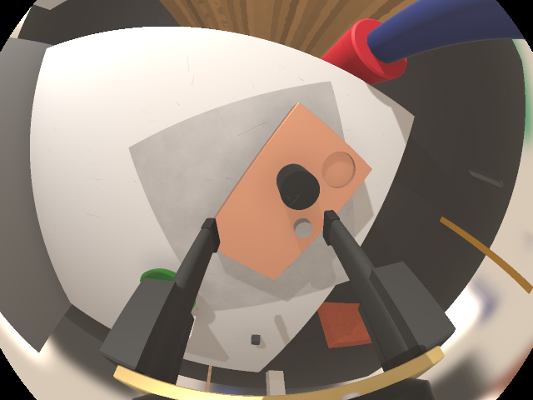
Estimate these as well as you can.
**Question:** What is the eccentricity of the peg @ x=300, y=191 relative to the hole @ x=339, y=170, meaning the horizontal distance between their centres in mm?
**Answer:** 53

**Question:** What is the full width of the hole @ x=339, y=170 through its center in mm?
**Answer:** 41

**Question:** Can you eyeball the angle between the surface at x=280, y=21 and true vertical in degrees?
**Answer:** 0

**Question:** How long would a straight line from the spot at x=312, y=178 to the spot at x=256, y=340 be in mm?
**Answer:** 375

